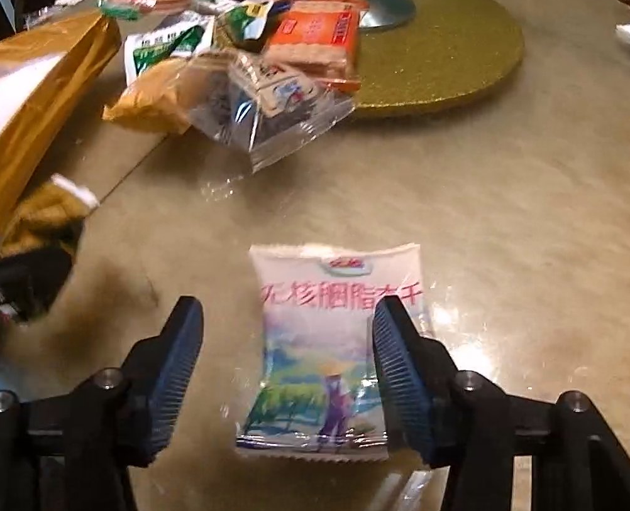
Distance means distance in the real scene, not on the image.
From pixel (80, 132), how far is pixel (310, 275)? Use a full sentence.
Pixel (80, 132) and pixel (310, 275) sit about 0.276m from each other.
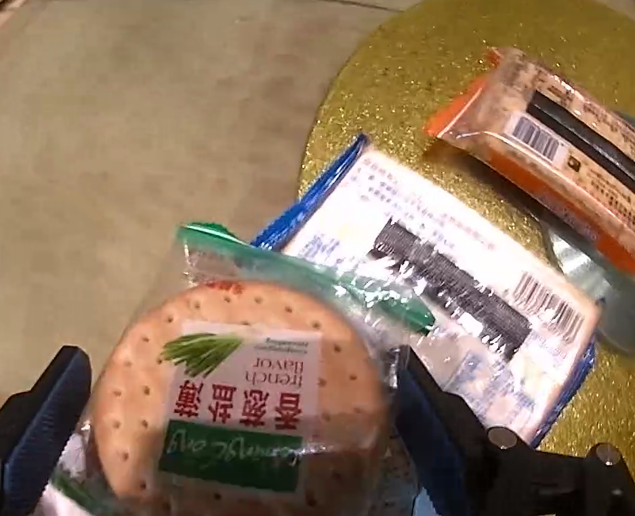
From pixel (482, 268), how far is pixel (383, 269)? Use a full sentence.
Pixel (482, 268) and pixel (383, 269) sit about 0.033m from each other.
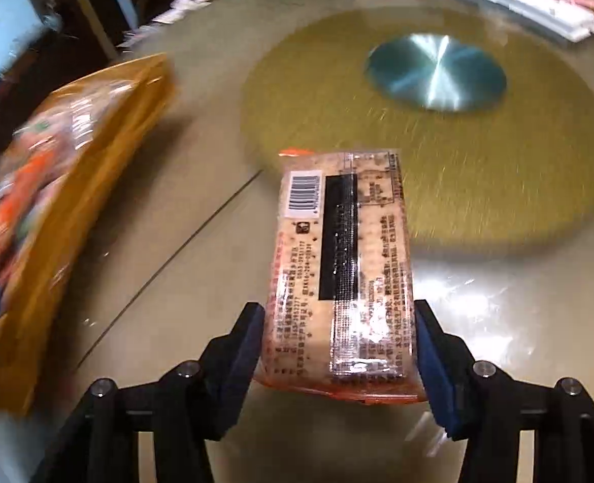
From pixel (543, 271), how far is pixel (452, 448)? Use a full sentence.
Pixel (543, 271) and pixel (452, 448) sit about 0.111m from each other.
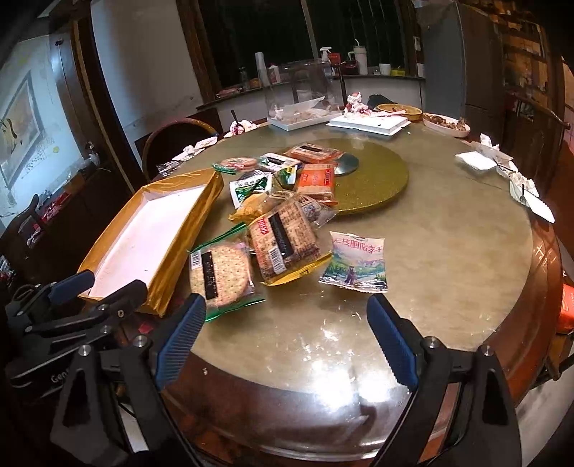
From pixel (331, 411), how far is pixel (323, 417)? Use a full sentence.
Pixel (331, 411) and pixel (323, 417) sit about 0.009m from each other.
